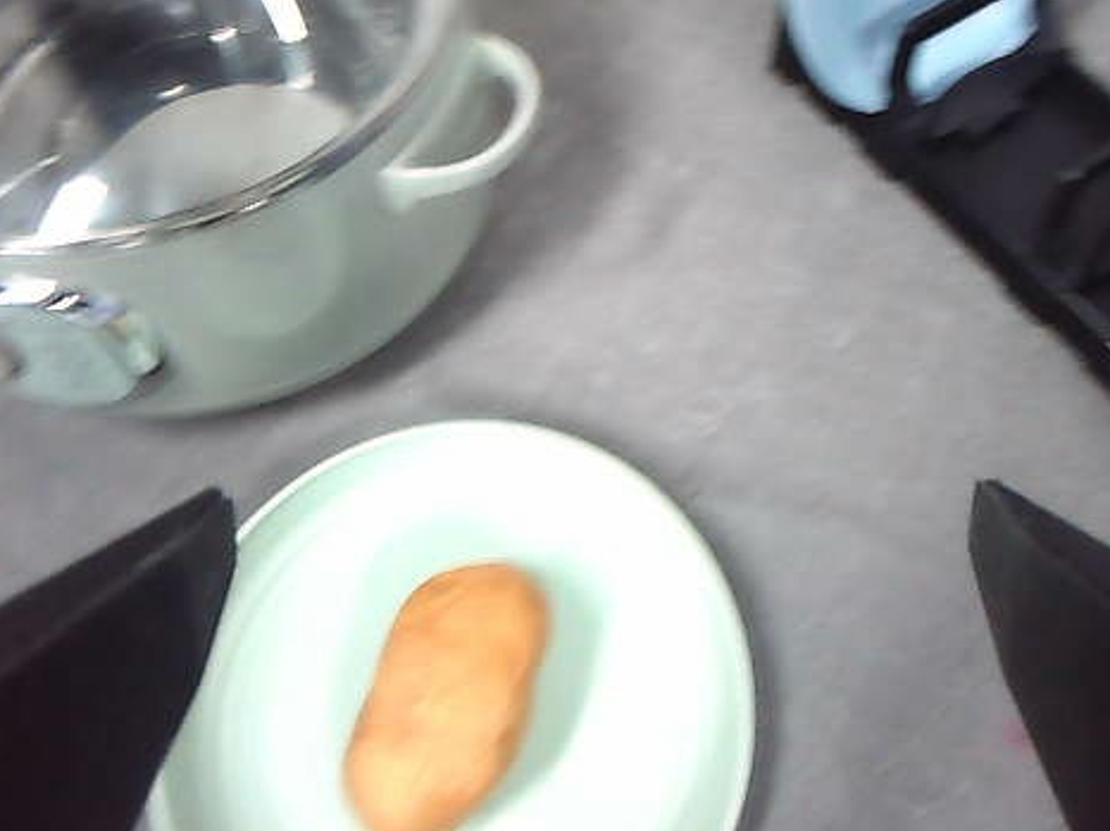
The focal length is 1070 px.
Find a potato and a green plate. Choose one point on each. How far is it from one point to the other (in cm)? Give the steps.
Potato: at (449, 701), depth ≈ 33.6 cm
Green plate: at (639, 741), depth ≈ 37.7 cm
Difference across the image ≈ 6.8 cm
Depth difference = 37.7 − 33.6 = 4.1 cm
Straight-line distance = √(difference across the image² + depth difference²) = √(6.8² + 4.1²) = 7.9 cm
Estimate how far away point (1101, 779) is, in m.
0.09
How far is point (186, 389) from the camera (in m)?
0.40
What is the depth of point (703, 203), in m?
0.51
